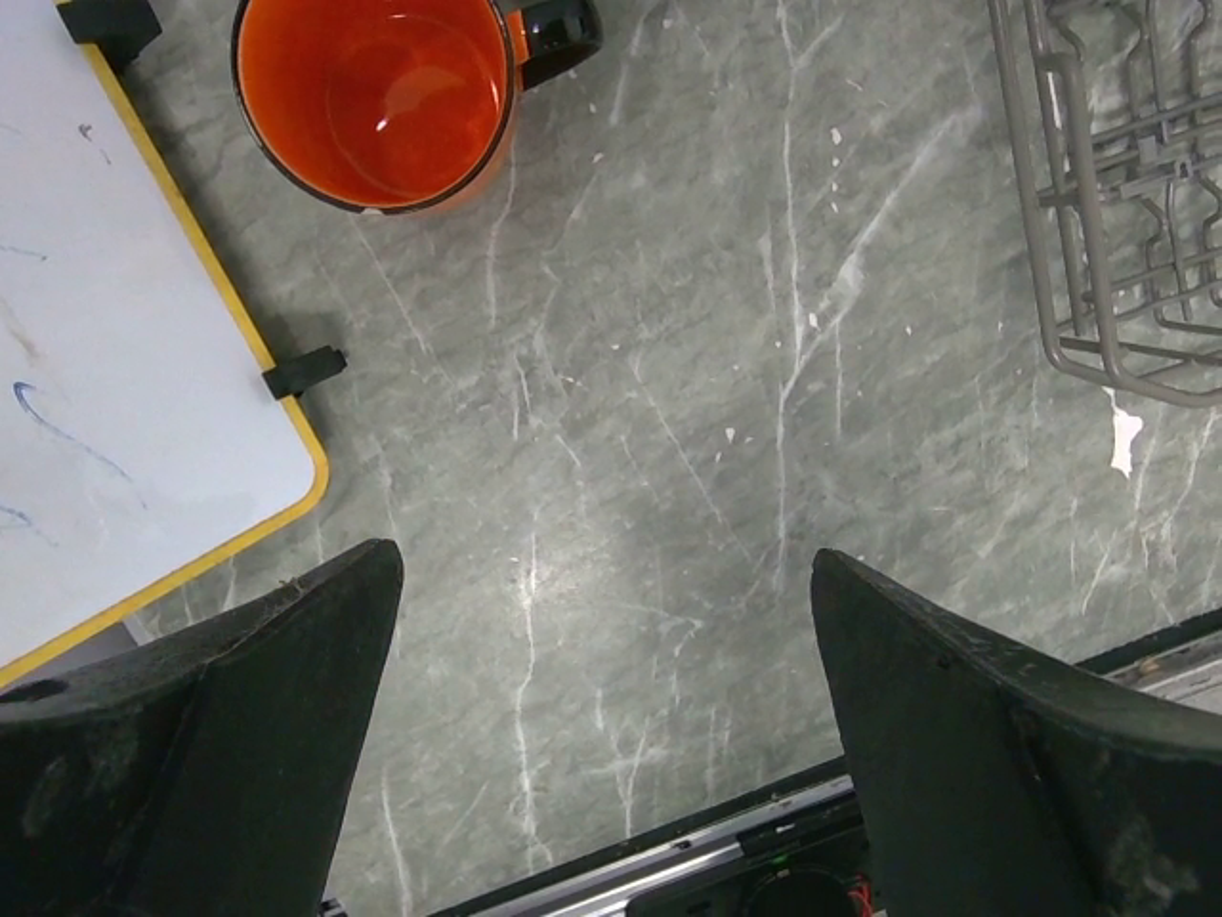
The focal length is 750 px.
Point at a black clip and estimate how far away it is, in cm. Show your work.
Location: (319, 363)
Endpoints: (271, 389), (343, 353)
Span in the image = sqrt((343 - 271)^2 + (389 - 353)^2) = 80 px
Physical span: about 3.4 cm
Distance from the camera = focal length * physical span / span in the image = 750 * 3.4 / 80 = 31.9 cm
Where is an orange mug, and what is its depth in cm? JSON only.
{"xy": [379, 104], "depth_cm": 31.4}
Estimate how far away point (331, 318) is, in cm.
34.2
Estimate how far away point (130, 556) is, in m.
0.290
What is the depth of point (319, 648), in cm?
11.2
